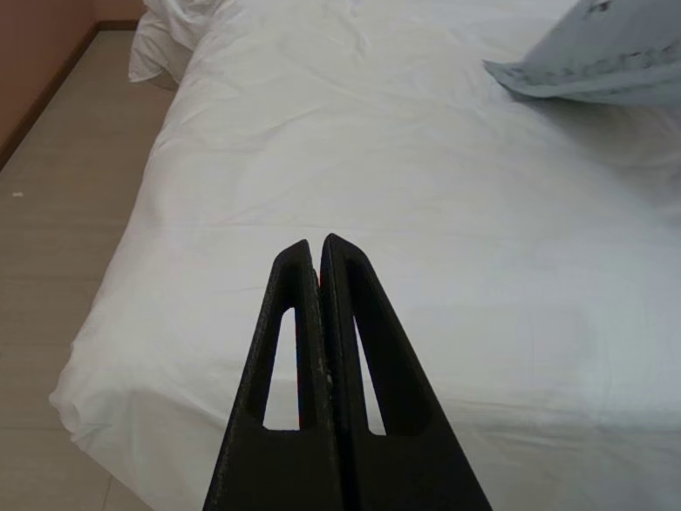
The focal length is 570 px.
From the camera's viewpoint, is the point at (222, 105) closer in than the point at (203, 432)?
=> No
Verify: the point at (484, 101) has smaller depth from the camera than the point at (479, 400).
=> No
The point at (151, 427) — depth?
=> The depth of the point at (151, 427) is 17.5 in.
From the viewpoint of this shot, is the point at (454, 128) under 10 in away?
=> No
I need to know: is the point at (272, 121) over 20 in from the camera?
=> Yes
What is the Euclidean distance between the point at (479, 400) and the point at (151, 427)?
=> The distance from the point at (479, 400) to the point at (151, 427) is 10.3 in.
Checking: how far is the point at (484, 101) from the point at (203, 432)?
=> Taking depth into account, the point at (484, 101) and the point at (203, 432) are 20.9 in apart.
